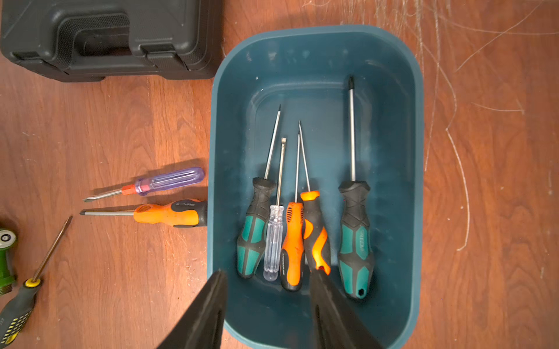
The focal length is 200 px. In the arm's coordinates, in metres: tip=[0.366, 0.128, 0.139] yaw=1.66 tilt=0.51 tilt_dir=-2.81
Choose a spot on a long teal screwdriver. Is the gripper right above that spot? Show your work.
Long teal screwdriver: at (251, 240)
Where the gripper would land: (287, 227)
Gap right in the picture ≈ -0.036 m
Gap up in the picture ≈ -0.011 m
Picture right, in the arm's axes = (cos(yaw), sin(yaw)) = (cos(1.66), sin(1.66)) = (-0.089, 0.996)
Picture up, in the arm's axes = (-sin(yaw), cos(yaw)) = (-0.996, -0.089)
Move = gap right × picture right + gap up × picture up = -0.036 × (-0.089, 0.996) + (-0.011) × (-0.996, -0.089) = (0.014, -0.035) m
Target = tip + move = (0.366, 0.128) + (0.014, -0.035) = (0.380, 0.093) m
Length of the move = √(0.014² + (-0.035)²) = 0.038 m
Lined up (within 0.02 m)? 0.038 ≥ 0.02, so no
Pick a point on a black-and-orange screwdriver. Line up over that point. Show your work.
Black-and-orange screwdriver: at (315, 235)
Where the gripper would land: (287, 227)
Gap right in the picture ≈ 0.029 m
Gap up in the picture ≈ -0.005 m
Picture right, in the arm's axes = (cos(yaw), sin(yaw)) = (cos(1.66), sin(1.66)) = (-0.089, 0.996)
Picture up, in the arm's axes = (-sin(yaw), cos(yaw)) = (-0.996, -0.089)
Move = gap right × picture right + gap up × picture up = 0.029 × (-0.089, 0.996) + (-0.005) × (-0.996, -0.089) = (0.002, 0.029) m
Target = tip + move = (0.366, 0.128) + (0.002, 0.029) = (0.368, 0.157) m
Length of the move = √(0.002² + 0.029²) = 0.029 m
Already lined up (within 0.02 m)? 0.029 ≥ 0.02, so no
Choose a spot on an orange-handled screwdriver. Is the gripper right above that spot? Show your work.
Orange-handled screwdriver: at (185, 213)
Where the gripper would land: (287, 227)
Gap right in the picture ≈ -0.108 m
Gap up in the picture ≈ 0.012 m
Picture right, in the arm's axes = (cos(yaw), sin(yaw)) = (cos(1.66), sin(1.66)) = (-0.089, 0.996)
Picture up, in the arm's axes = (-sin(yaw), cos(yaw)) = (-0.996, -0.089)
Move = gap right × picture right + gap up × picture up = -0.108 × (-0.089, 0.996) + 0.012 × (-0.996, -0.089) = (-0.002, -0.109) m
Target = tip + move = (0.366, 0.128) + (-0.002, -0.109) = (0.364, 0.019) m
Length of the move = √((-0.002)² + (-0.109)²) = 0.109 m
Lined up (within 0.02 m)? 0.109 ≥ 0.02, so no
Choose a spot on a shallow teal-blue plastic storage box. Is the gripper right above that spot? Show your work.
Shallow teal-blue plastic storage box: at (292, 68)
Where the gripper would land: (287, 227)
Gap right in the picture ≈ 0.005 m
Gap up in the picture ≈ 0.152 m
Picture right, in the arm's axes = (cos(yaw), sin(yaw)) = (cos(1.66), sin(1.66)) = (-0.089, 0.996)
Picture up, in the arm's axes = (-sin(yaw), cos(yaw)) = (-0.996, -0.089)
Move = gap right × picture right + gap up × picture up = 0.005 × (-0.089, 0.996) + 0.152 × (-0.996, -0.089) = (-0.152, -0.009) m
Target = tip + move = (0.366, 0.128) + (-0.152, -0.009) = (0.214, 0.119) m
Length of the move = √((-0.152)² + (-0.009)²) = 0.152 m
Lined up (within 0.02 m)? 0.152 ≥ 0.02, so no
